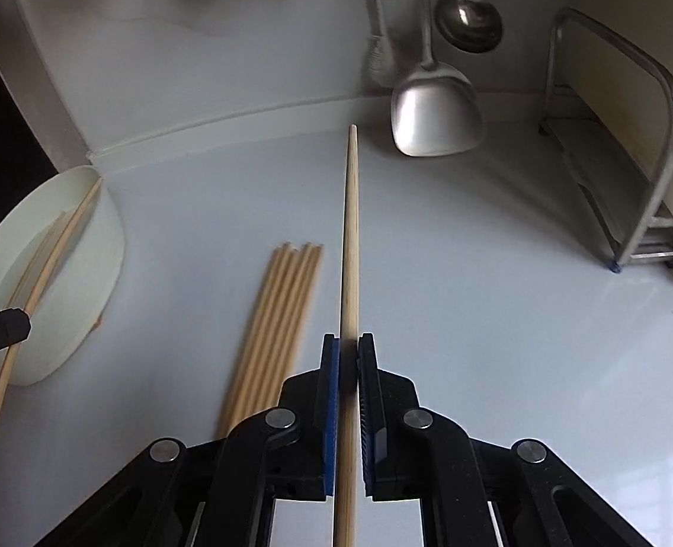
- Please identify which of the spot at pixel 294,288 and the spot at pixel 295,221 is nearest the camera.
- The spot at pixel 294,288
- Please identify which of the spot at pixel 135,239 and the spot at pixel 367,509 is nearest the camera.
- The spot at pixel 367,509
- Please identify which of the spot at pixel 290,188 and the spot at pixel 365,516 is nearest the camera.
- The spot at pixel 365,516
- Please report the distance between the lens and the spot at pixel 456,77. I need it in centimeters.
- 30.3 cm
